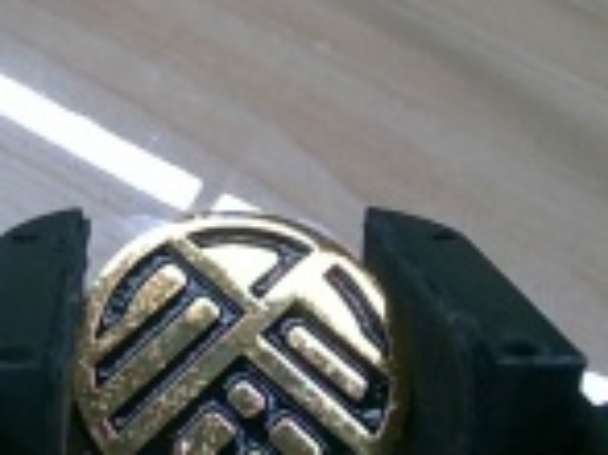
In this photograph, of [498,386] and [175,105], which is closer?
[498,386]

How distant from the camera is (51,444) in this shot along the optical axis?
0.07 meters

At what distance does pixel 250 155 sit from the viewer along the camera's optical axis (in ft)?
0.56

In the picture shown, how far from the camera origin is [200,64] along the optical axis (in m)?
0.18

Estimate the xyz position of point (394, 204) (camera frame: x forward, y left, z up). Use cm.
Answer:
(17.2, -1.6, 0.4)

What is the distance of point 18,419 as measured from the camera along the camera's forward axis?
69 mm

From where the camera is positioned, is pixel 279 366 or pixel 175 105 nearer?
pixel 279 366

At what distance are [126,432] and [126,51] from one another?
0.367 ft

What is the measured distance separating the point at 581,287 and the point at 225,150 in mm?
68

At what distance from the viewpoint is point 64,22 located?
0.589 feet

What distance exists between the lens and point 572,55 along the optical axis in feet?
0.66

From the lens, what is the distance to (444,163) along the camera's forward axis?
0.590ft

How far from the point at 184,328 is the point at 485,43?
0.13 m

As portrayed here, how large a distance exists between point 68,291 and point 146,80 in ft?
0.33

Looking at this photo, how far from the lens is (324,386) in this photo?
0.09m

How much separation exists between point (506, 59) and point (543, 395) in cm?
13.3

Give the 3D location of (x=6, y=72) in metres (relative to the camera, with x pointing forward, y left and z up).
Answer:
(0.170, 0.059, 0.031)

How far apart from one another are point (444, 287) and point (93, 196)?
0.09 metres

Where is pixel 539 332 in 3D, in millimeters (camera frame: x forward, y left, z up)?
(79, -19, -9)

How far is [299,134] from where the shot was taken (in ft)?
0.58
